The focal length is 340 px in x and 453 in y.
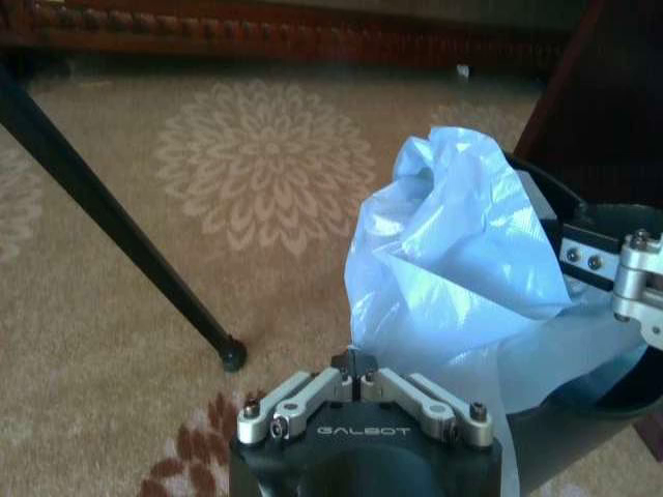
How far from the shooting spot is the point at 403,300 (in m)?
0.191

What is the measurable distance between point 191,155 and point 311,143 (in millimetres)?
249

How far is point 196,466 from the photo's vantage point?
1.218 ft

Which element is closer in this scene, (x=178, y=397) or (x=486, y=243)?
(x=486, y=243)

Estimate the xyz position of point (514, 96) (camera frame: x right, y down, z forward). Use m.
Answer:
(0.576, -0.380, 1.094)

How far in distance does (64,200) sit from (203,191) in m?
0.208

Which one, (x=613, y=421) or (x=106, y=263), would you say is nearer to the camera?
(x=613, y=421)

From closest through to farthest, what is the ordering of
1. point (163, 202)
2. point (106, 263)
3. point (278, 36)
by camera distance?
point (106, 263)
point (163, 202)
point (278, 36)

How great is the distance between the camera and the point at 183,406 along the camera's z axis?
40.4cm

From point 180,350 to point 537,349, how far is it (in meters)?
0.413

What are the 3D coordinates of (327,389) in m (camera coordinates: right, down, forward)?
(-0.004, 0.045, 0.148)

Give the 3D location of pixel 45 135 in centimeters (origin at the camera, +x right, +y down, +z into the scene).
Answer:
(-19.0, -5.7, 21.8)

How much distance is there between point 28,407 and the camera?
14.64 inches

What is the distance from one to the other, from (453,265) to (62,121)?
756mm

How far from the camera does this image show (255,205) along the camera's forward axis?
2.007 feet

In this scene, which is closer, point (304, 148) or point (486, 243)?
point (486, 243)

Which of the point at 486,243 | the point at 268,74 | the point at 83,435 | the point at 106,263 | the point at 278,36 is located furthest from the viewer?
the point at 268,74

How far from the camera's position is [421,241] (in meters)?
0.193

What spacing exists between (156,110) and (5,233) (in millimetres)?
319

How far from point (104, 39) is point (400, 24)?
63.4 centimetres

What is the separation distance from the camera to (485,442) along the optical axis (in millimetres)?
114

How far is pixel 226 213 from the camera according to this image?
1.929ft

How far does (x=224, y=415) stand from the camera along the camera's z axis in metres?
0.408
